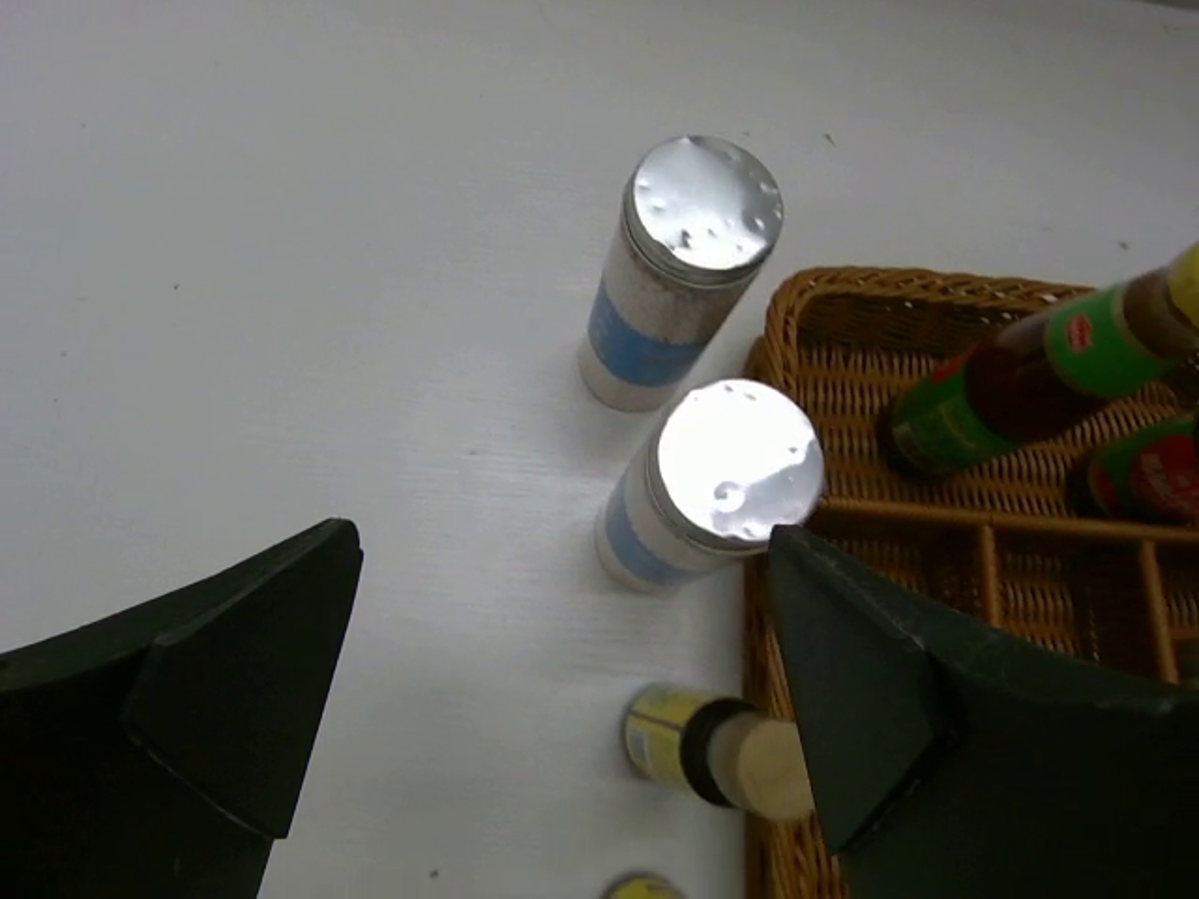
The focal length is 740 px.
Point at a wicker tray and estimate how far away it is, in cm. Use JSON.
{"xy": [988, 542], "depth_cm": 34.0}
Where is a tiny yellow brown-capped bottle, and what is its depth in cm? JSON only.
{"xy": [697, 740], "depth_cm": 25.1}
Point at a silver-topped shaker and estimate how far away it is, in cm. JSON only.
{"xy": [701, 206], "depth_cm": 26.6}
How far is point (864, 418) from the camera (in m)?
0.410
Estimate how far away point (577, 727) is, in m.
0.350
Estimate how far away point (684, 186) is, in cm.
26.8
